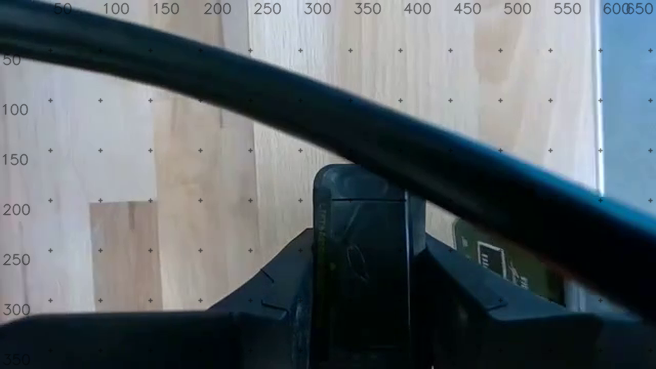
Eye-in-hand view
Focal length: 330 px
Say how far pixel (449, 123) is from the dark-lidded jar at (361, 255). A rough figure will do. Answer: 0.13 m
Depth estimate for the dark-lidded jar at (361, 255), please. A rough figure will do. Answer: 0.08 m
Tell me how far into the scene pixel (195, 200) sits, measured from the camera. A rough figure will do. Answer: 0.22 m
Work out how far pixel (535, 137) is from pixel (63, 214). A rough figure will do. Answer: 0.30 m
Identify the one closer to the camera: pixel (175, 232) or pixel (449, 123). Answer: pixel (449, 123)
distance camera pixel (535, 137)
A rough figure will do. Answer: 0.19 m
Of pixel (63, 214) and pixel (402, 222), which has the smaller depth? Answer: pixel (402, 222)
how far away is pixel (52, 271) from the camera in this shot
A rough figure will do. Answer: 0.22 m
